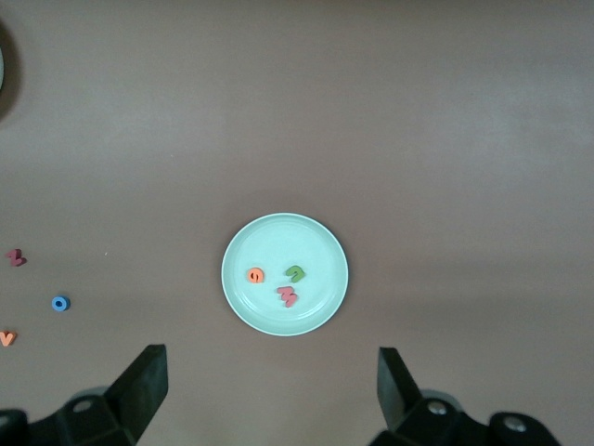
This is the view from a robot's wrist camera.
(1) Now find how far the surface at x=531, y=199 is from the green plate at x=268, y=243.
Solution: approximately 0.423 metres
(2) The surface at x=191, y=429 vs the surface at x=171, y=29: how much deeper into the scene is the first?
Solution: approximately 0.090 metres
(3) Quick sanity check: the green plate at x=268, y=243 more than 0.44 metres out from the camera? True or false?
Solution: true
